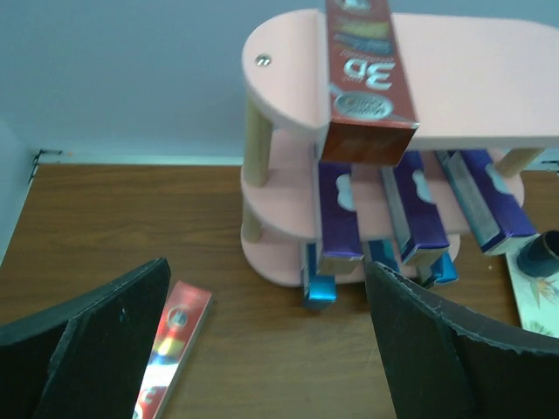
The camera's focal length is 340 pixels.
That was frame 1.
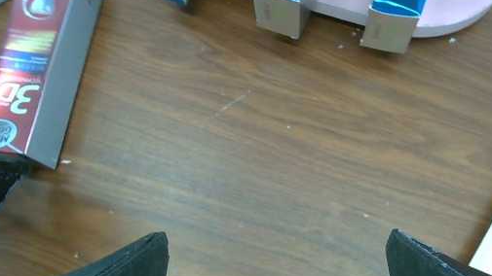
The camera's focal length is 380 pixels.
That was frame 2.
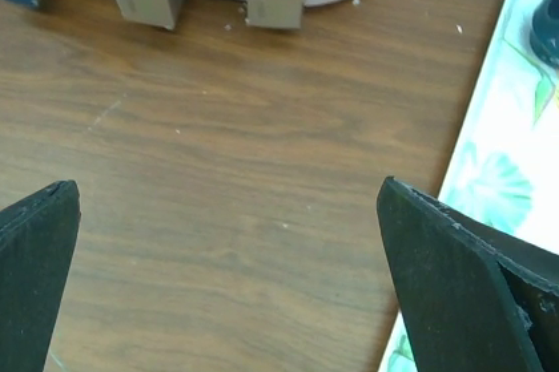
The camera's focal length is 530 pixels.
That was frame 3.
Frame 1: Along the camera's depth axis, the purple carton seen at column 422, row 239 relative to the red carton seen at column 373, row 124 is farther.
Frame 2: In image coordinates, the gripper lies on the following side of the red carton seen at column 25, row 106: right.
